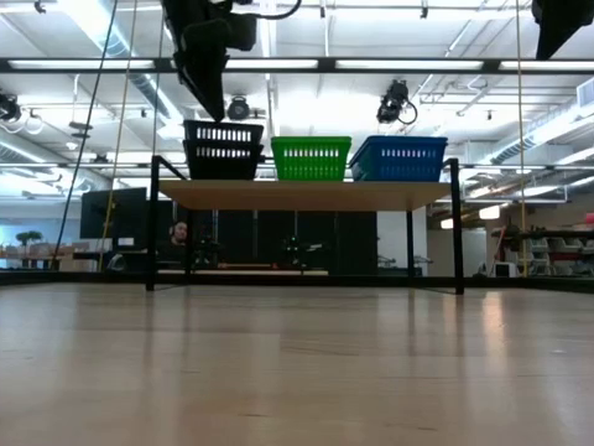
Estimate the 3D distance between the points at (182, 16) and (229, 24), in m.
0.086
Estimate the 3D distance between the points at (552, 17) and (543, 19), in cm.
0.6
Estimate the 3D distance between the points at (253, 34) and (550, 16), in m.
0.332
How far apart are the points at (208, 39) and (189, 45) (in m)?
0.022
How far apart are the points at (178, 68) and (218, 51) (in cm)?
10.8
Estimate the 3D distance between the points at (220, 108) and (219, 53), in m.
0.067
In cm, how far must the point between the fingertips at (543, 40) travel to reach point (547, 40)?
3.0
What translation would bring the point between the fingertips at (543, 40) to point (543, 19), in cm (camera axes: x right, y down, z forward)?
-1.6, -0.7, -2.5
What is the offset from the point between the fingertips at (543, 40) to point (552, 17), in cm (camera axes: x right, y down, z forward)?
-1.1, -0.7, -2.8
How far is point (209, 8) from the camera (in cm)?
51.4
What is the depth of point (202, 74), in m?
0.520
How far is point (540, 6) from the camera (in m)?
0.422
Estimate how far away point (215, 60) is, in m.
0.502
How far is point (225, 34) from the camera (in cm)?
45.6
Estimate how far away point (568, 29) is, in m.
0.399
